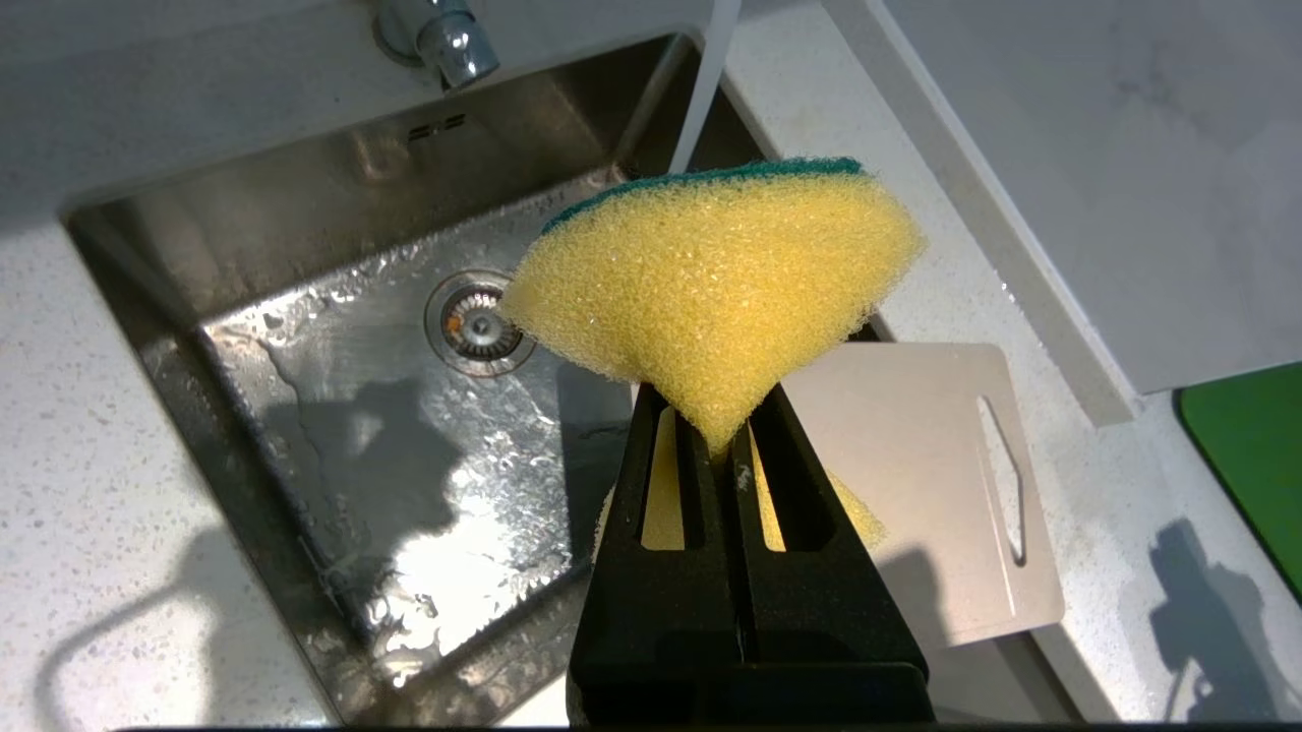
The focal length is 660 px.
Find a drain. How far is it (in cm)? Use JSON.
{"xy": [481, 344], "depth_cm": 64.5}
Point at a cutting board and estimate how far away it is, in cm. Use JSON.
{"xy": [888, 398], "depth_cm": 52.9}
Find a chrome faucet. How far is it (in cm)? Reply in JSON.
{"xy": [431, 37], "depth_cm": 36.6}
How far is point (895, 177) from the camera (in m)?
0.582
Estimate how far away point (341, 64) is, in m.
0.461
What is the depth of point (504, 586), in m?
0.594
